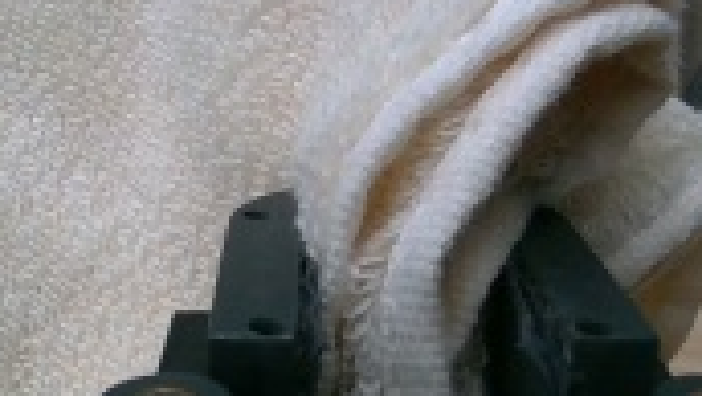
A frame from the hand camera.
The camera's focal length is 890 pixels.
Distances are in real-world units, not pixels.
Query: Compute the norm of the vector from point column 275, row 128 to point column 691, row 30.
Result: 181.8 cm
Query: Tell me which of point column 442, row 95 and point column 169, row 104 is more distant from the lens.
Result: point column 169, row 104
Query: distance camera point column 691, row 30
Result: 175.0 cm
Query: Point column 406, row 300 to point column 442, row 95, how far?
Result: 1.7 cm
Query: Can you tell how far point column 593, row 210 is from the camera?
Result: 9.5 cm
Query: Tell me the distance from the viewpoint to point column 573, row 373.
Result: 7.0 cm
Query: is point column 406, row 300 closer than 12 cm to the camera
Return a boolean.
Result: true
Query: Camera-to-point column 275, row 128 range?
Result: 8.9 cm
